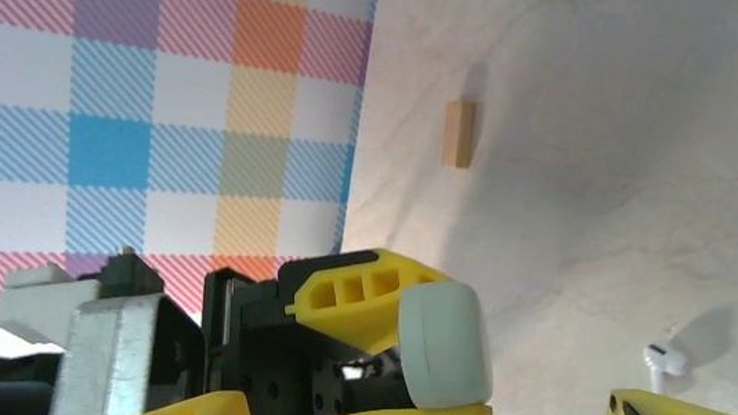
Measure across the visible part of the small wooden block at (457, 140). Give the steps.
Physical size ≈ 5.8 cm
Opposite edges: (456, 166), (461, 100)
Size in pixels = √((461 − 456)² + (166 − 100)²) = 66 px
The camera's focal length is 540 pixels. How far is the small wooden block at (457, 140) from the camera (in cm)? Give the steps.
Depth = focal length × physical size / size in pixels = 540 × 5.8 / 66 = 47.5 cm
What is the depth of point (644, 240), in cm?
31.7
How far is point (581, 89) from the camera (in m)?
0.37
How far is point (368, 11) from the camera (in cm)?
75.5
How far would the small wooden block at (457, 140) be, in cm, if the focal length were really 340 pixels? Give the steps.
Depth = focal length × physical size / size in pixels = 340 × 5.8 / 66 = 29.9 cm
